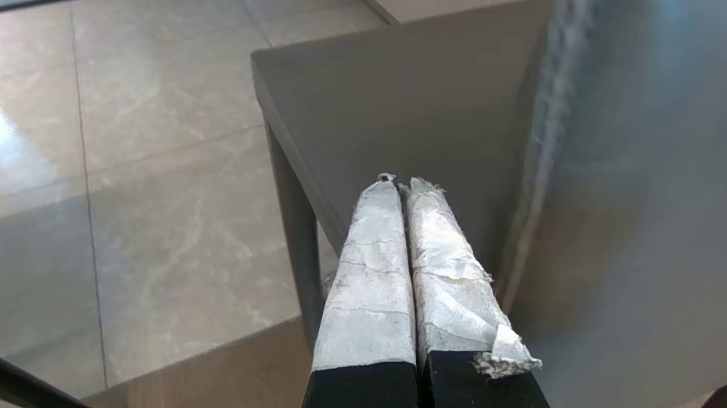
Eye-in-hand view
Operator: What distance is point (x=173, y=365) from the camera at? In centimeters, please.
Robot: 90.0 cm
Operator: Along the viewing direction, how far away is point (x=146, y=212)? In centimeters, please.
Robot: 117.4 cm
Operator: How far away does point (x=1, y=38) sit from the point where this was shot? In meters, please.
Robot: 1.789 m
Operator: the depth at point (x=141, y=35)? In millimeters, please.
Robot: 1796 mm
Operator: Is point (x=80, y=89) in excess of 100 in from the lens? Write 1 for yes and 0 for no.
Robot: 0
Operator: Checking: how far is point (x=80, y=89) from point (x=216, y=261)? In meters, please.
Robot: 0.896 m
